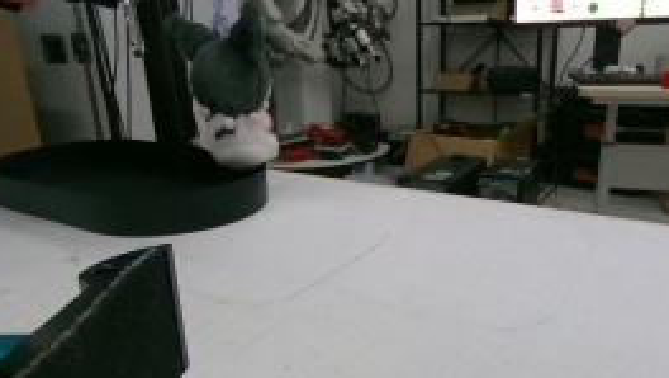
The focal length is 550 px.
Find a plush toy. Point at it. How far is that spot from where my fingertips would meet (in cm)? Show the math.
Where the fingertips would meet: at (428, 274), depth ~ 11.2 cm
Plush toy: at (229, 74), depth ~ 44.3 cm
Forward = object depth - fingertip depth = 44.3 - 11.2 = 33.1 cm
Right of the fingertips ~ -13.4 cm
Down from the fingertips ~ -14.2 cm
Total distance = sqrt(forward**2 + right**2 + down**2) = sqrt(33.1**2 + (-13.4)**2 + (-14.2)**2) = 38.4 cm
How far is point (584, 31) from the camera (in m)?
2.94
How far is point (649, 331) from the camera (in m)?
0.26
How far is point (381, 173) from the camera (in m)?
3.08
